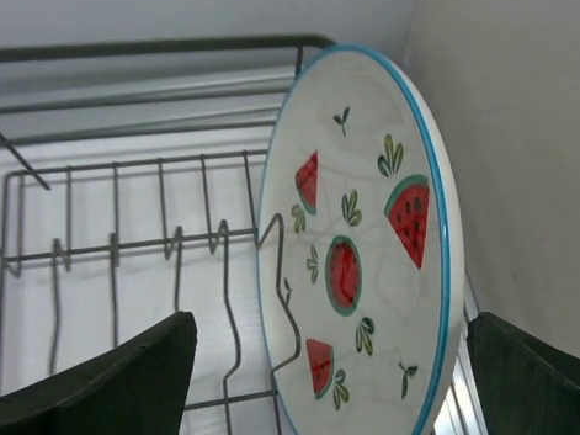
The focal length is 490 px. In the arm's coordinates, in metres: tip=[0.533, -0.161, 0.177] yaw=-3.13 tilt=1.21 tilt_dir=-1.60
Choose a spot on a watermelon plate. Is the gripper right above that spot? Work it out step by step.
Watermelon plate: at (365, 261)
Where the gripper would land: (309, 373)
Error right in the image ≈ 0.021 m
Error up in the image ≈ 0.043 m
Image right, in the arm's axes = (cos(yaw), sin(yaw)) = (cos(-3.13), sin(-3.13)) = (-1.000, -0.012)
Image up, in the arm's axes = (-sin(yaw), cos(yaw)) = (0.012, -1.000)
Move = error right × image right + error up × image up = 0.021 × (-1.000, -0.012) + 0.043 × (0.012, -1.000) = (-0.020, -0.043) m
Goal = tip + move = (0.533, -0.161) + (-0.020, -0.043) = (0.513, -0.204) m
Length of the move = √((-0.020)² + (-0.043)²) = 0.047 m
Lined up (within 0.02 m)? 0.047 ≥ 0.02, so no
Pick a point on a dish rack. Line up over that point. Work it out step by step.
Dish rack: at (124, 49)
Where the gripper would land: (309, 373)
Error right in the image ≈ -0.106 m
Error up in the image ≈ 0.165 m
Image right, in the arm's axes = (cos(yaw), sin(yaw)) = (cos(-3.13), sin(-3.13)) = (-1.000, -0.012)
Image up, in the arm's axes = (-sin(yaw), cos(yaw)) = (0.012, -1.000)
Move = error right × image right + error up × image up = -0.106 × (-1.000, -0.012) + 0.165 × (0.012, -1.000) = (0.108, -0.164) m
Goal = tip + move = (0.533, -0.161) + (0.108, -0.164) = (0.641, -0.325) m
Length of the move = √(0.108² + (-0.164)²) = 0.196 m
Lined up before moving (within 0.02 m)? 0.196 ≥ 0.02, so no
